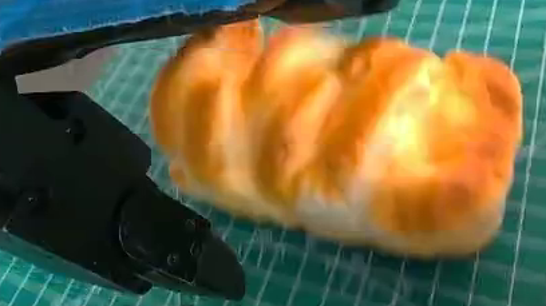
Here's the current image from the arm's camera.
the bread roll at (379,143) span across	5.3 centimetres
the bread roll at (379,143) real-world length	10.3 centimetres
